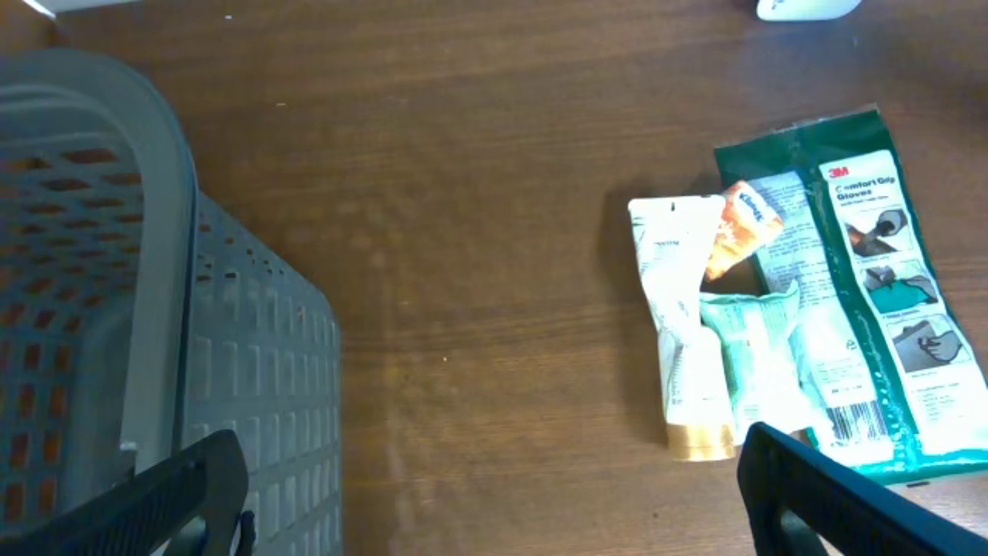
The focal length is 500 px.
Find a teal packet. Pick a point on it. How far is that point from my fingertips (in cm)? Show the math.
Where the fingertips would meet: pixel (490, 456), depth ≈ 9.5 cm
Teal packet: pixel (883, 352), depth ≈ 38.9 cm
Ahead = object depth - fingertip depth = 38.9 - 9.5 = 29.4 cm
Right of the fingertips ≈ 30.5 cm
Down from the fingertips ≈ 2.5 cm
Distance = √(ahead² + right² + down²) = √(29.4² + 30.5² + 2.5²) = 42.4 cm
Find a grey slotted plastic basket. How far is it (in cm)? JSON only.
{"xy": [170, 334], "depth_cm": 16.5}
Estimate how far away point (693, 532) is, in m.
0.39
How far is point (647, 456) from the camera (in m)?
0.41
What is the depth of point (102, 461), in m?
0.42
